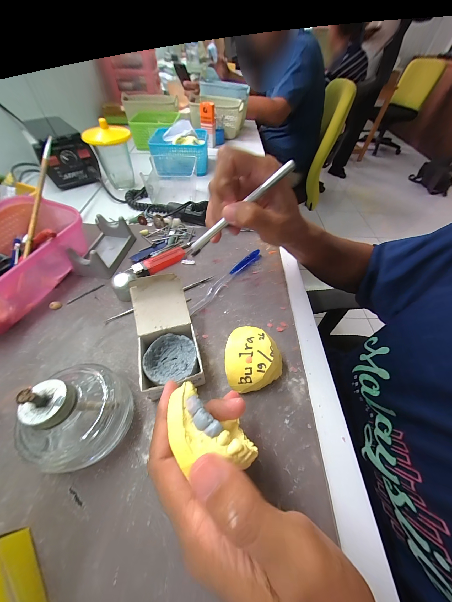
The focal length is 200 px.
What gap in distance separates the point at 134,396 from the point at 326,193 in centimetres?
244.0

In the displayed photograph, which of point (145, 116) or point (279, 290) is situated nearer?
point (279, 290)

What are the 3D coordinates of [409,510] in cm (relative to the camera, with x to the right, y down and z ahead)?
(14.5, 16.6, 16.2)

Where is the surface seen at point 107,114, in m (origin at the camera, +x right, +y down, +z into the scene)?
(-0.411, -0.650, 0.712)

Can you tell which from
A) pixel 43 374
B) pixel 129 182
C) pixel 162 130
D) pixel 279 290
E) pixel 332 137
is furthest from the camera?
pixel 332 137

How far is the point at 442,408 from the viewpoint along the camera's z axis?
0.153 metres

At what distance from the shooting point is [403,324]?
245 mm

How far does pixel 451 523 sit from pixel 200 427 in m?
0.180

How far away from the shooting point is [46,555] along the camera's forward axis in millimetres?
140

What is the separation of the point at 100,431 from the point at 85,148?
51.9 cm

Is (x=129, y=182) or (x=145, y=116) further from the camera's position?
(x=145, y=116)

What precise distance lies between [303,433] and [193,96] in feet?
3.028

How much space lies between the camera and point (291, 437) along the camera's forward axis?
0.184 m

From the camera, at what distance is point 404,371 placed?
7.77 inches

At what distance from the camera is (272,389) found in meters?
0.208

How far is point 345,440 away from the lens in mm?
186

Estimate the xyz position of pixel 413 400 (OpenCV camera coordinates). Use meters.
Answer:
(0.162, 0.086, 0.178)

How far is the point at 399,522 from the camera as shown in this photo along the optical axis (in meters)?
0.174

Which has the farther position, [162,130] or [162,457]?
[162,130]

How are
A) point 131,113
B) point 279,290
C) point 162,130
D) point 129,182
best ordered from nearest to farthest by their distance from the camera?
point 279,290 → point 129,182 → point 162,130 → point 131,113

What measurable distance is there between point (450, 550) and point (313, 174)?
1.292 meters

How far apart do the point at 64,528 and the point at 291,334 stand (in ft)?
0.823

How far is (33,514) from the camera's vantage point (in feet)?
0.497
